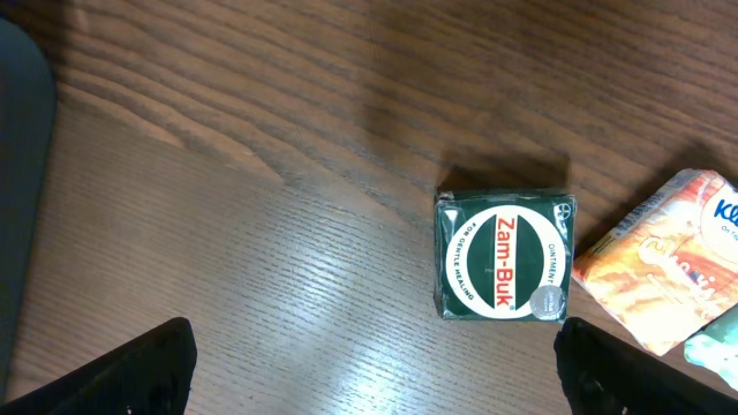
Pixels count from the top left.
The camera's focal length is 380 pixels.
The width of the green Zam-Buk box at 505,228 is 2.4 in.
From the lens, the orange packet at 657,272 is about 6.6 in away.
